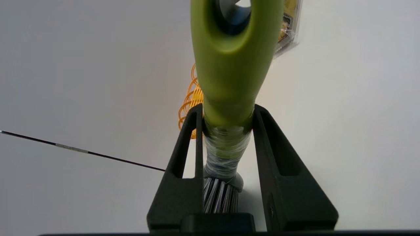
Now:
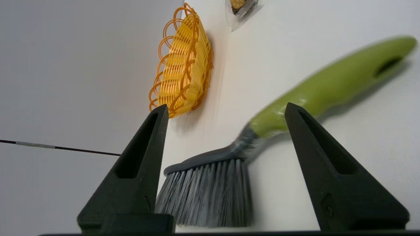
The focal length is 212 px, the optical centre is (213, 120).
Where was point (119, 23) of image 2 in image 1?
[157, 42]
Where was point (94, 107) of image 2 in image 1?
[126, 117]
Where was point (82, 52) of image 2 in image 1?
[123, 66]
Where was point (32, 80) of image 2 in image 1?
[77, 88]
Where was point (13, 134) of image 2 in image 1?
[55, 137]
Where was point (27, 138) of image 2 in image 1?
[65, 141]
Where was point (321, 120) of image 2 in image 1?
hidden
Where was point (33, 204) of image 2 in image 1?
[63, 203]
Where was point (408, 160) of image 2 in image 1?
out of view
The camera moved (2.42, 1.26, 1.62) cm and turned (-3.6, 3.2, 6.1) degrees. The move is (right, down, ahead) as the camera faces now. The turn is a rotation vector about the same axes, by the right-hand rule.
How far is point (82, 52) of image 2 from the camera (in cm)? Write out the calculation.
Same point in image 1: (123, 66)
Lens distortion: small
Corrected for the turn = (123, 66) rotated by (3.6, -3.2, -6.1) degrees = (101, 61)
Disparity in x = 101 - 82 = 19 px
Pixels from centre = 101 - 213 = -112 px
Depth = (focal length * move right - pixels from centre * move ahead) / disparity = (212 * 2.42 - (-112) * 1.62) / 19 = (513.04 - (-181.44)) / 19 = 694.48 / 19 = 36.6 cm
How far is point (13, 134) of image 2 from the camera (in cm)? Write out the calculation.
Same point in image 1: (55, 137)
Lens distortion: small
Corrected for the turn = (55, 137) rotated by (3.6, -3.2, -6.1) degrees = (39, 142)
Disparity in x = 39 - 13 = 26 px
Pixels from centre = 39 - 213 = -174 px
Depth = (focal length * move right - pixels from centre * move ahead) / disparity = (212 * 2.42 - (-174) * 1.62) / 26 = (513.04 - (-281.88)) / 26 = 794.92 / 26 = 30.6 cm
